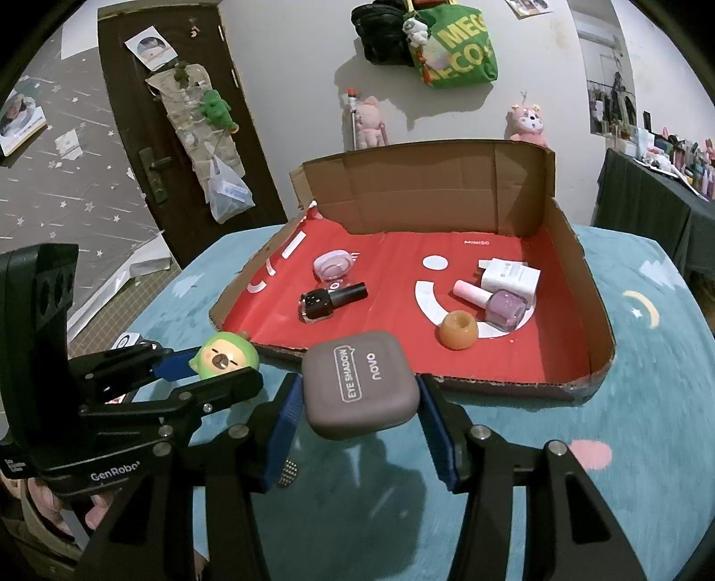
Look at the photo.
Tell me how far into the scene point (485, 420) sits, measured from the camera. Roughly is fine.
183 mm
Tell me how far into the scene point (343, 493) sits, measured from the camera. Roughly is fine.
167 mm
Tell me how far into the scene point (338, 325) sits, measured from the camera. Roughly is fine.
293 mm
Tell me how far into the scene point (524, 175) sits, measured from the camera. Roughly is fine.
276 mm
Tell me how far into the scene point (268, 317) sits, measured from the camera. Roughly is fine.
316 mm
